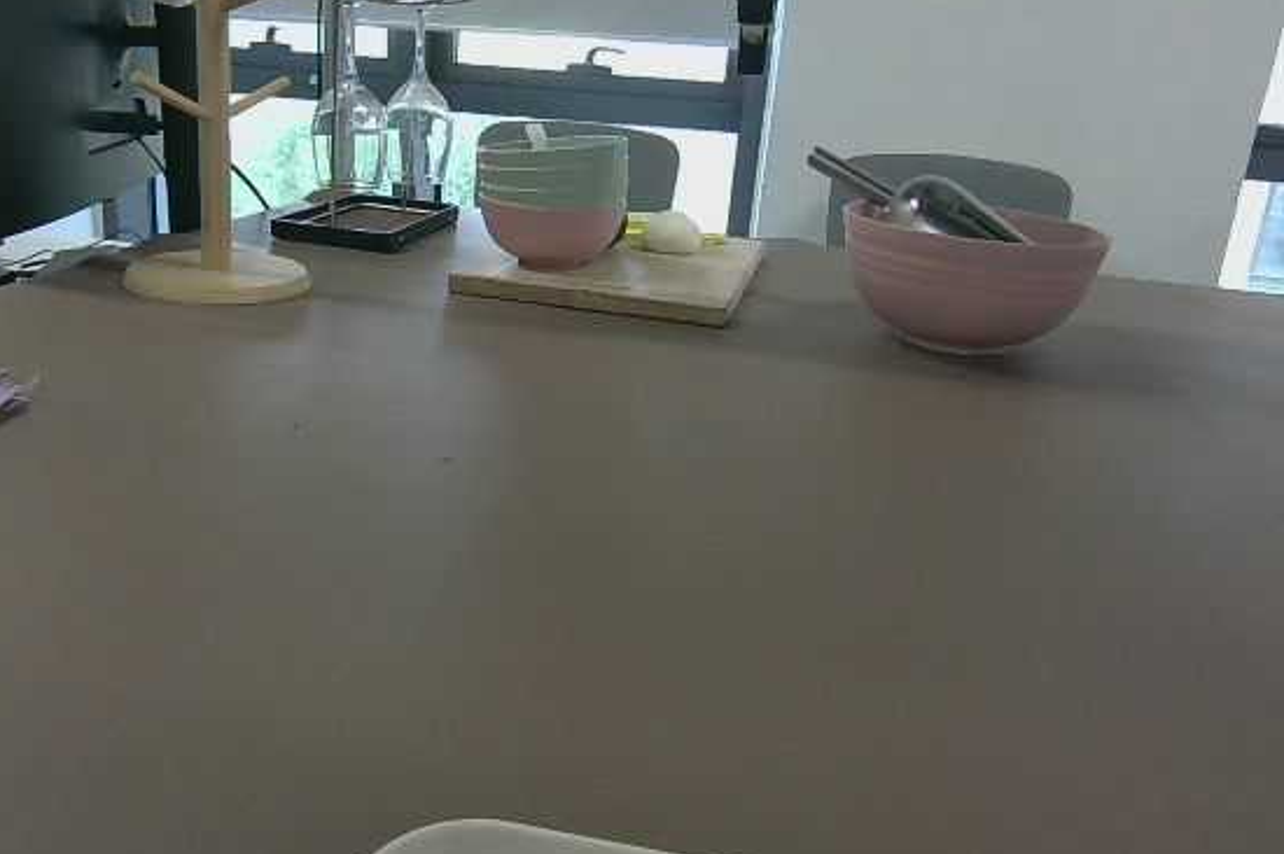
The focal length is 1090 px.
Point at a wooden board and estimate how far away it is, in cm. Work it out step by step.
Location: (701, 288)
Endpoints: (449, 282), (748, 282)
Size in pixels = 748 − 449 = 299 px
Real size ≈ 26.0 cm
Depth = focal length × real size ÷ size in pixels = 1090 × 26.0 ÷ 299 = 94.8 cm
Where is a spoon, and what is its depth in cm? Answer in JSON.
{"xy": [939, 206], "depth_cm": 84.3}
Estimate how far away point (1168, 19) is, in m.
1.95
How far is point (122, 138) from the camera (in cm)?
109.2
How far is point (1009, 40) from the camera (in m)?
2.02
